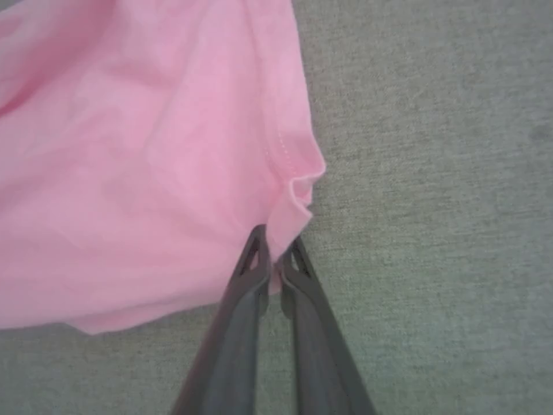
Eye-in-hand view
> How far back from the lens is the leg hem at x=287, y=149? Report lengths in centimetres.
Around 10.4 centimetres.
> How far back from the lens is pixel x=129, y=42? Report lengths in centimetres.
Around 11.9 centimetres.
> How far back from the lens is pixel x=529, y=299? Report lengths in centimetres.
Around 9.2 centimetres.
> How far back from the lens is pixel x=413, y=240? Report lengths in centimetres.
Around 9.9 centimetres.
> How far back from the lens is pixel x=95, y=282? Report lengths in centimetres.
Around 11.4 centimetres.
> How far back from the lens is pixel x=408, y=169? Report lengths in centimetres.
Around 10.2 centimetres.
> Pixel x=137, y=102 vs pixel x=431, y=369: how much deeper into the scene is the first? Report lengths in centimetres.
The gap is 2.5 centimetres.
